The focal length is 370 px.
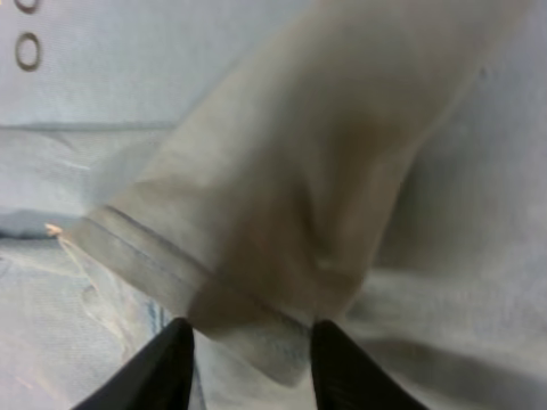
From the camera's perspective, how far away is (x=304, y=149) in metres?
0.110

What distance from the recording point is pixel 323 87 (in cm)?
10.9

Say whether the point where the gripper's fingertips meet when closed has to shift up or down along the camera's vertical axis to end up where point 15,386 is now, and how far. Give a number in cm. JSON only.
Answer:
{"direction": "down", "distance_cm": 6.0}

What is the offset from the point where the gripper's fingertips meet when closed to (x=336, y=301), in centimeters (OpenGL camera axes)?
(2.4, 0.7, -1.3)

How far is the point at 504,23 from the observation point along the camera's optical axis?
0.104m

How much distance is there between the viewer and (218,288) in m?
0.104

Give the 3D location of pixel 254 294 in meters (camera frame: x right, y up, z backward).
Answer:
(-0.005, -0.025, -0.104)

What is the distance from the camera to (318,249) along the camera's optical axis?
0.355 feet

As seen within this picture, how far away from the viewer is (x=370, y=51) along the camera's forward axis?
0.105m

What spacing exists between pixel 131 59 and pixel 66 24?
0.096 ft

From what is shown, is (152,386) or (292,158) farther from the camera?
(292,158)

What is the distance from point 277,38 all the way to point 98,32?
6.7cm

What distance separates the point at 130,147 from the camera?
0.448ft

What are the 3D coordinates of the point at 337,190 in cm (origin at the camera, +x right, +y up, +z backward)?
(1.8, 0.4, -10.8)

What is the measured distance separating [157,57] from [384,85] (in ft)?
0.252

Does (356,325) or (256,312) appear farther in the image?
(356,325)

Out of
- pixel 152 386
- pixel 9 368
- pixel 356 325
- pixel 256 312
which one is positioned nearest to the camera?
pixel 152 386

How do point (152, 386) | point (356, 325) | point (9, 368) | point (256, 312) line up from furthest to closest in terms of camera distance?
1. point (9, 368)
2. point (356, 325)
3. point (256, 312)
4. point (152, 386)

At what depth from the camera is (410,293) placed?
12.1 cm

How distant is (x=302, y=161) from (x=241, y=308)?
46 millimetres

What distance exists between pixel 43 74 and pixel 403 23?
0.129 meters

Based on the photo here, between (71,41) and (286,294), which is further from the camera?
(71,41)

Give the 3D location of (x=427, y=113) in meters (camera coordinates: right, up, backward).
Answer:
(0.044, 0.026, -0.108)

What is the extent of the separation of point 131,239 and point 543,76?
4.92 inches

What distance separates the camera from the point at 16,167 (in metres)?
0.149

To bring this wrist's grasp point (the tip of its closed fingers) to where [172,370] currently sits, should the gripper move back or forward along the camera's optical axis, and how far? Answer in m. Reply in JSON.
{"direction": "back", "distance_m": 0.021}

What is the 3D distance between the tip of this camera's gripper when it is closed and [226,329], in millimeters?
11
